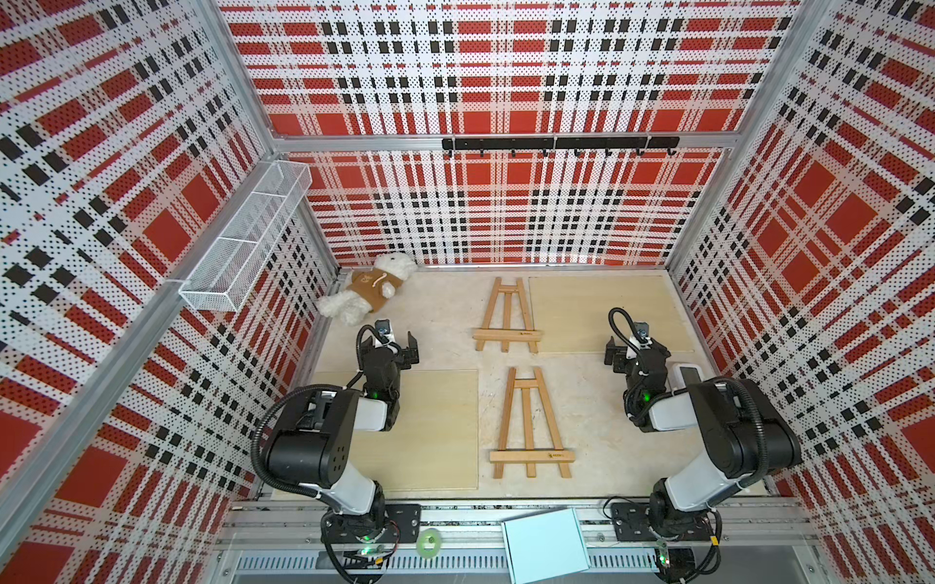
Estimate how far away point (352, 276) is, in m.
1.150
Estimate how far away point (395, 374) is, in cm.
76.2
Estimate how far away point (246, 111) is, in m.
0.837
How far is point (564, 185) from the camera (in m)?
1.047
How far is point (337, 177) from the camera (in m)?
1.008
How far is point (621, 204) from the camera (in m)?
1.103
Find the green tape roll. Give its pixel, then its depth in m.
(433, 533), 0.741 m
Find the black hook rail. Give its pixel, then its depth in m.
(576, 143), 0.901 m
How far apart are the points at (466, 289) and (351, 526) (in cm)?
69.6
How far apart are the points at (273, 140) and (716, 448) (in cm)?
111.6
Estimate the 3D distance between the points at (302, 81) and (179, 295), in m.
0.545
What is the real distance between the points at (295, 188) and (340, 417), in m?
0.607
